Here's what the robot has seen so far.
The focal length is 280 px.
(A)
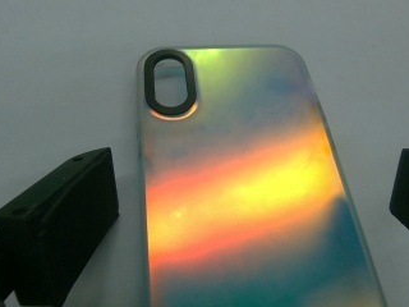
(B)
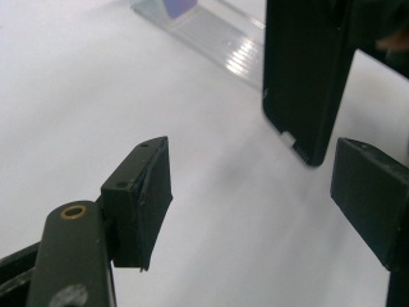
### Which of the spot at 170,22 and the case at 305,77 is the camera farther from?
the spot at 170,22

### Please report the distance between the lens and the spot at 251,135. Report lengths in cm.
29.2 cm

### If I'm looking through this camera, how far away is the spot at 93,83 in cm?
28.2 cm

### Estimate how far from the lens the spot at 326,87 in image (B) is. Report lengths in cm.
15.6 cm

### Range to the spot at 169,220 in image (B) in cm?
22.2 cm

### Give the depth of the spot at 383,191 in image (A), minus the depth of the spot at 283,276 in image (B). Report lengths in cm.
-10.5 cm

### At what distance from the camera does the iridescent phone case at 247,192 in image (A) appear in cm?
10.1 cm

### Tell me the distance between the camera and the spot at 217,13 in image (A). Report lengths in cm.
14.9 cm

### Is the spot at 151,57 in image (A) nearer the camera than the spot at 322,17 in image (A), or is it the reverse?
the spot at 151,57 in image (A)

